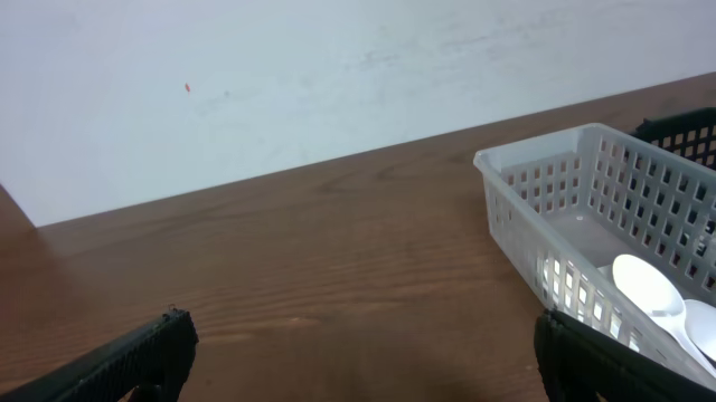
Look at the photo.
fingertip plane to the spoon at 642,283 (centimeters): 14.7
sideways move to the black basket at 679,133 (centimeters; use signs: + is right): +29.5
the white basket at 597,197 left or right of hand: right
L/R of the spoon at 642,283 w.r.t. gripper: right
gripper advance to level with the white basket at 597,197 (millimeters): 247
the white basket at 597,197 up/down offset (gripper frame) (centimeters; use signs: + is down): +7.8
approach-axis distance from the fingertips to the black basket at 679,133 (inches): 10.1
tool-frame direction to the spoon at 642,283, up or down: down
